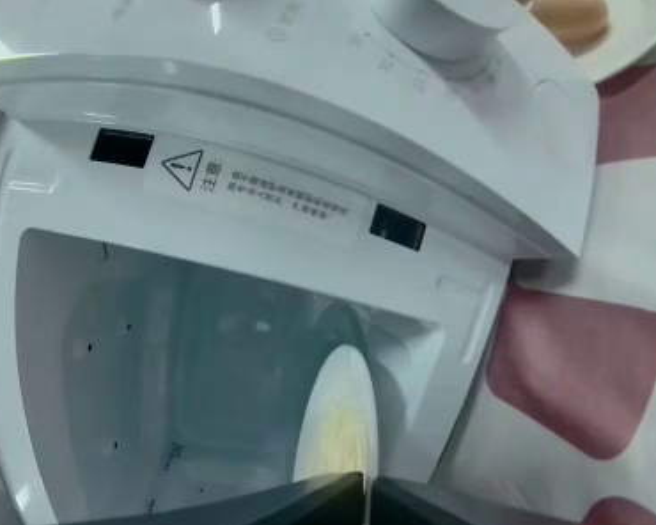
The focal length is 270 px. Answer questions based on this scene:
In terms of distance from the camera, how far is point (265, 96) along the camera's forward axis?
6.4cm

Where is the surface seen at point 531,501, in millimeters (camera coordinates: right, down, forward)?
(89, 101, 66)

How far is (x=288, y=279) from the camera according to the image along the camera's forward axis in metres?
0.09

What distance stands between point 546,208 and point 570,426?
90 millimetres

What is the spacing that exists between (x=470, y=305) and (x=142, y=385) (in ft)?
1.05

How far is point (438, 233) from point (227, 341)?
300 millimetres

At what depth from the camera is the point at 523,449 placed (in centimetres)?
8.2

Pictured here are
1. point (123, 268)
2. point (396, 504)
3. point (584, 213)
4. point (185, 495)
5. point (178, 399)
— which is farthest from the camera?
point (178, 399)

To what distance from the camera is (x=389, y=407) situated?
0.13 m

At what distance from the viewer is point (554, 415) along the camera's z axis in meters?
0.08

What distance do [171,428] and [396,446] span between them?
340 millimetres

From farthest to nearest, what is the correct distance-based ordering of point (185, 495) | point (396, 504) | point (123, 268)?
point (185, 495) > point (123, 268) > point (396, 504)

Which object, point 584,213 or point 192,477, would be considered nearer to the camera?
point 584,213

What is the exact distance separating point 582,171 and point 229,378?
15.28 inches

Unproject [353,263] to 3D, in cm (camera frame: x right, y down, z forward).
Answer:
(0.9, 0.0, 9.9)

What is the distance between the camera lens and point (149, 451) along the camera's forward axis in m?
0.24

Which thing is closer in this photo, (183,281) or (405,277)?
(405,277)

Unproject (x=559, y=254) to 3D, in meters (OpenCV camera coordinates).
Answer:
(0.093, -0.009, 0.088)

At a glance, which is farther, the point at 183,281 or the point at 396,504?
the point at 183,281

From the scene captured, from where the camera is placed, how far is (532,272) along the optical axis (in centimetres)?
11.8

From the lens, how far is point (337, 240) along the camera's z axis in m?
0.10

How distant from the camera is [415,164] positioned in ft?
0.25

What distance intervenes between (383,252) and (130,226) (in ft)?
0.29
